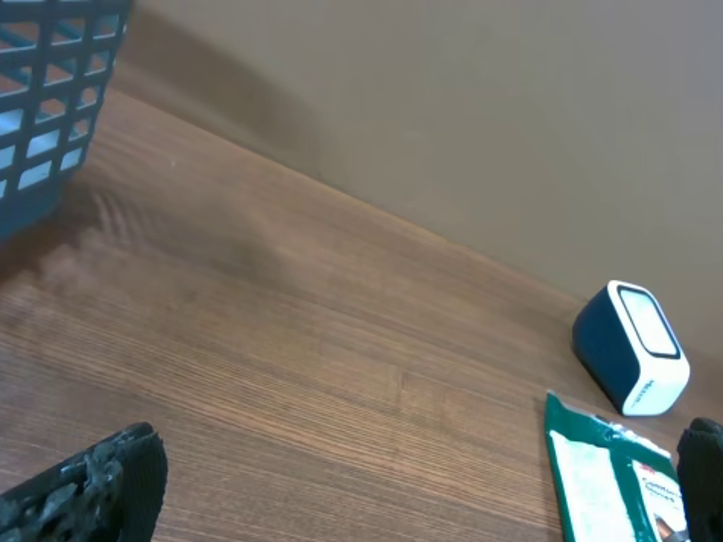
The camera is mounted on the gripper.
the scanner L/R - right
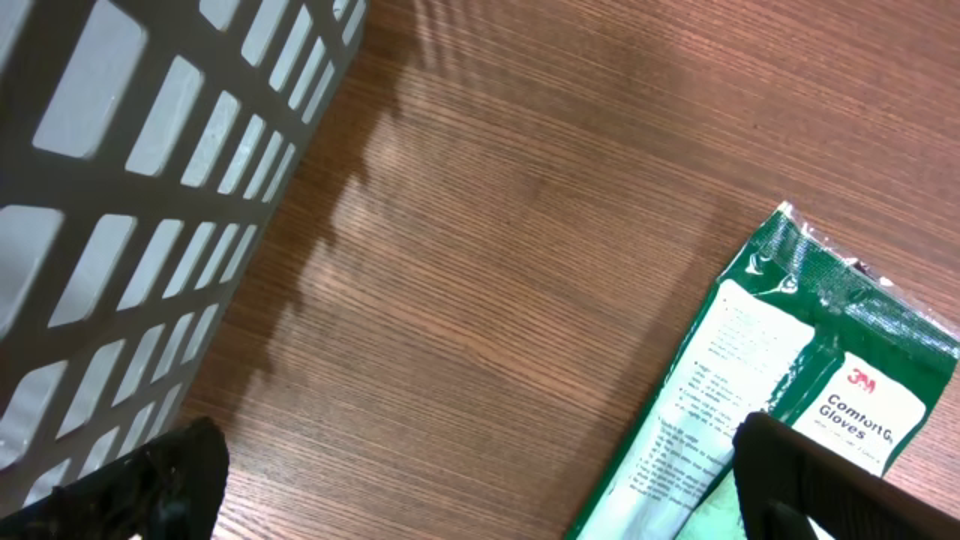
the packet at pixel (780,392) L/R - right
